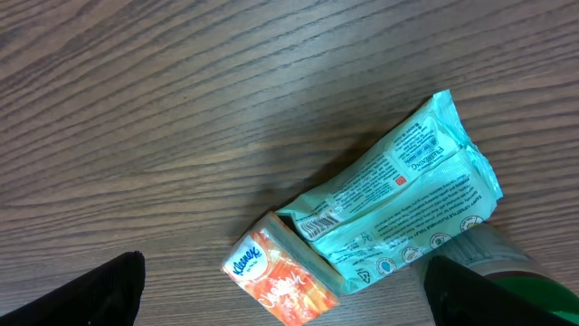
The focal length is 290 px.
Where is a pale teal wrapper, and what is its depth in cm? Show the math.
Pixel: (417, 191)
Endpoints: (325, 257), (474, 146)
Size in the image = sqrt((474 - 325)^2 + (257 - 146)^2) = 186 px
True size ≈ 11.3 cm
Distance from the camera = focal length * true size / size in the image = 290 * 11.3 / 186 = 17.6 cm
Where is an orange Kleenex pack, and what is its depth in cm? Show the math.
Pixel: (274, 266)
Endpoints: (260, 302), (310, 249)
Size in the image = sqrt((310 - 260)^2 + (302 - 249)^2) = 73 px
True size ≈ 5.2 cm
Distance from the camera = focal length * true size / size in the image = 290 * 5.2 / 73 = 20.7 cm
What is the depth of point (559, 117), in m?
0.173
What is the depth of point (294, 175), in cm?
20.5
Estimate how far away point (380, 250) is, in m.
0.184
